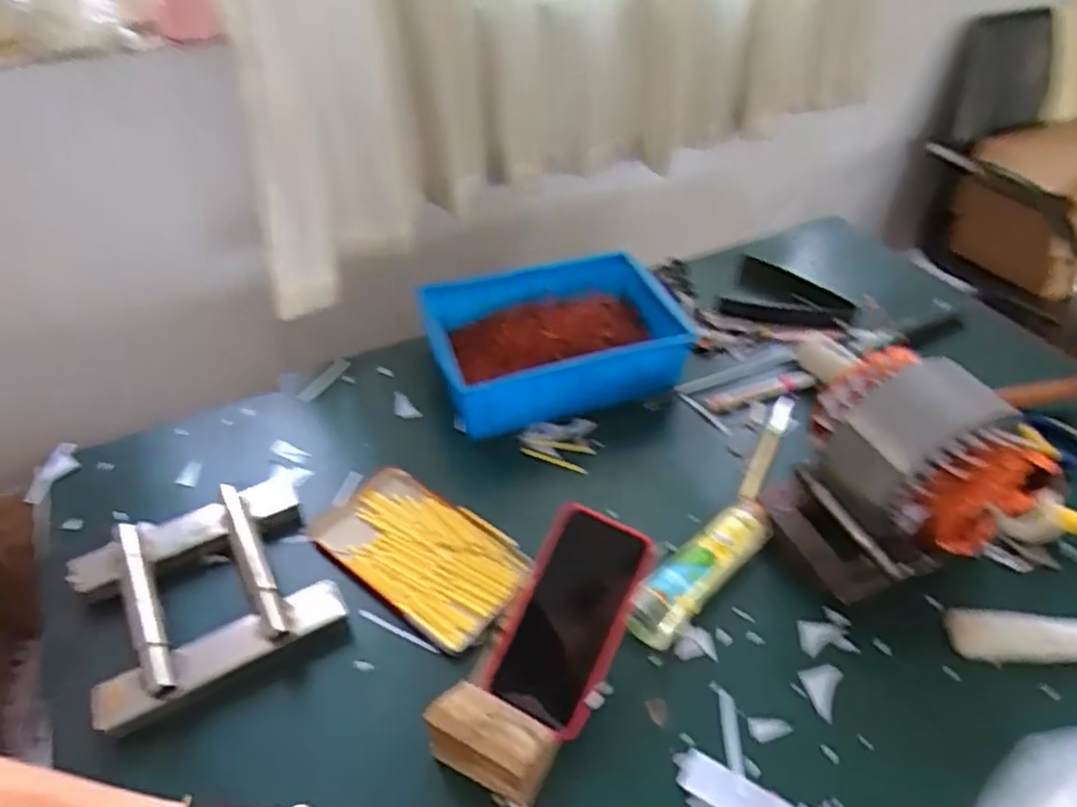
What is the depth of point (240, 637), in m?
0.596
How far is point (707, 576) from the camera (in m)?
0.631
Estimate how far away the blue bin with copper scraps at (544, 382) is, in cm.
86.2
